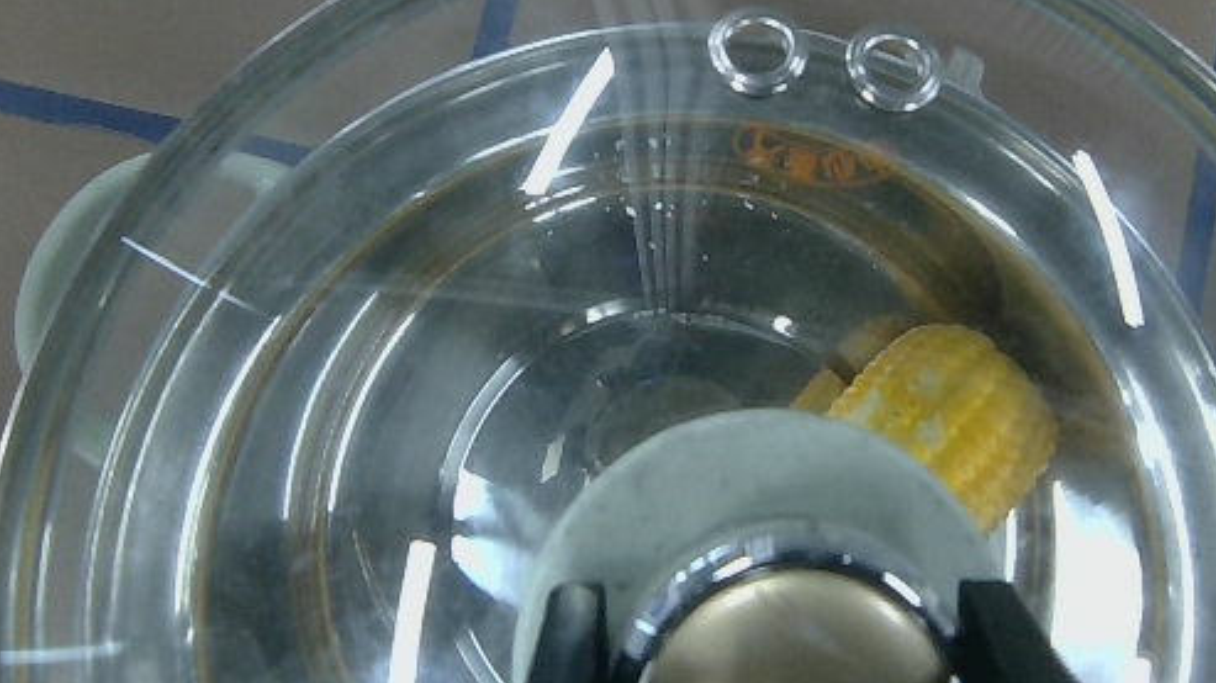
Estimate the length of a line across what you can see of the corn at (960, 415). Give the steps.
True size ≈ 3.9 cm
Edges: (878, 355), (1039, 474)
Size in the image = √((1039 − 878)² + (474 − 355)²) = 200 px
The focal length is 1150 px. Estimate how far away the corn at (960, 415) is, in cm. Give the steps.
Distance from the camera = focal length × true size ÷ size in the image = 1150 × 3.9 ÷ 200 = 22.4 cm
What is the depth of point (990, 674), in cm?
13.6
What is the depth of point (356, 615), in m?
0.21
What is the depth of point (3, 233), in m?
0.36
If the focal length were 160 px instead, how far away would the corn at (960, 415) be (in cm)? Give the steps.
Distance from the camera = focal length × true size ÷ size in the image = 160 × 3.9 ÷ 200 = 3.1 cm
